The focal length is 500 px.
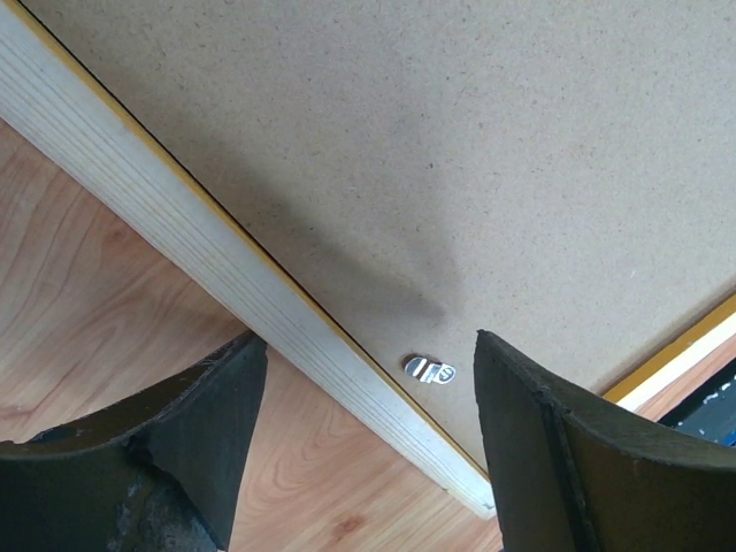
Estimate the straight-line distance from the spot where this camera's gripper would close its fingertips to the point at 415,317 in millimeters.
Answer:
23

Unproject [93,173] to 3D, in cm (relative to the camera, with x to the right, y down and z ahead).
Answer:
(-6.2, -2.3, 11.3)

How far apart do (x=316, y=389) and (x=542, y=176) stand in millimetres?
101

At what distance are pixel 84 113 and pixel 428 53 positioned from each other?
0.079m

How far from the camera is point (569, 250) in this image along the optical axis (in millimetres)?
170

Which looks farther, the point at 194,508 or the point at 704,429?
the point at 704,429

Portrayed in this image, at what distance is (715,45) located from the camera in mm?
147

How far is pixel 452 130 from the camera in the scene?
0.438ft

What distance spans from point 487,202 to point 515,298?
4.2 cm

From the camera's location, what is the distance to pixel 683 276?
0.199 meters

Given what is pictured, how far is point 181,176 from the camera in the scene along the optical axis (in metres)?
0.120

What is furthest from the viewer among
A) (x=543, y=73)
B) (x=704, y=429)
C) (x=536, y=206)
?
(x=704, y=429)

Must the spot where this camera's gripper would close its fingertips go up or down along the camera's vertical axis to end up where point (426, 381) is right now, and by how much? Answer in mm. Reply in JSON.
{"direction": "down", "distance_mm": 20}

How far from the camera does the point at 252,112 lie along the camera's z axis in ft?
0.381

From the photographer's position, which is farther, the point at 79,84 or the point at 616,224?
the point at 616,224

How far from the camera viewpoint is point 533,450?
9.4 cm

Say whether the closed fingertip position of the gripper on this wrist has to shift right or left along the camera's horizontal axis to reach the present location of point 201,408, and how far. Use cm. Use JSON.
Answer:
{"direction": "left", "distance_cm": 3.0}

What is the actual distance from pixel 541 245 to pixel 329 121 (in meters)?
0.084

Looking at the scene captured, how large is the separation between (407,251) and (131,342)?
83 mm

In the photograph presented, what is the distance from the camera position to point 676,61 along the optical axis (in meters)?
0.145

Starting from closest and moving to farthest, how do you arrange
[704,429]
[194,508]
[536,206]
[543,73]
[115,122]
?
1. [194,508]
2. [115,122]
3. [543,73]
4. [536,206]
5. [704,429]

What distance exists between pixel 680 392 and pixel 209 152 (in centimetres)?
26.9

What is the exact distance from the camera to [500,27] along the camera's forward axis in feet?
0.403

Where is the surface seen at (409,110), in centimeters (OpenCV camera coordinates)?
(1.1, -4.2, 12.7)

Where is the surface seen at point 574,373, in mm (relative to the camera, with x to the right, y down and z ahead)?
(87, 41, 207)

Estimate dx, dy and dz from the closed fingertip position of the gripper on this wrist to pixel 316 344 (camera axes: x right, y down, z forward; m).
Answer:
(-0.016, 0.003, 0.008)

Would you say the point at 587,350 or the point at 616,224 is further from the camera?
the point at 587,350
